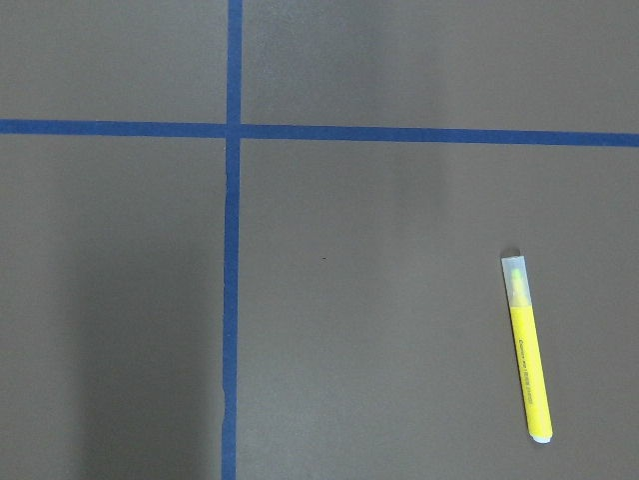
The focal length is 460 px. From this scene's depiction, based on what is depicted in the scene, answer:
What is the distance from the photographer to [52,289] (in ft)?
1.04

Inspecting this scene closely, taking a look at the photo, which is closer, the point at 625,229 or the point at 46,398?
the point at 46,398

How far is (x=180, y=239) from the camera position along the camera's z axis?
0.33 metres

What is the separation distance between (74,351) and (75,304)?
3.2 centimetres

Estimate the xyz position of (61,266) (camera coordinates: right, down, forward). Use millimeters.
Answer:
(-179, 20, 319)

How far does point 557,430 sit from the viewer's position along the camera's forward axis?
34.1 centimetres

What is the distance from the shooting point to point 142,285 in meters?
0.32

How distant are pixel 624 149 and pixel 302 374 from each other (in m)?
0.29

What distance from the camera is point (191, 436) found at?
1.058ft

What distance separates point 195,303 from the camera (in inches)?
12.77

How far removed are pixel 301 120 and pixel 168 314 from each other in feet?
0.55

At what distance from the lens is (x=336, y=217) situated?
1.090 ft

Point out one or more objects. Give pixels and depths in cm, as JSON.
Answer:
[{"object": "yellow-green pen", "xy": [528, 345], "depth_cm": 33.6}]

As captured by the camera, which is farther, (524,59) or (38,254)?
(524,59)

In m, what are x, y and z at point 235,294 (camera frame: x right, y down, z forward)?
(-0.060, 0.040, 0.327)

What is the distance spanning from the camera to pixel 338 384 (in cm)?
33.0

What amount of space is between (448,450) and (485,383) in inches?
2.18
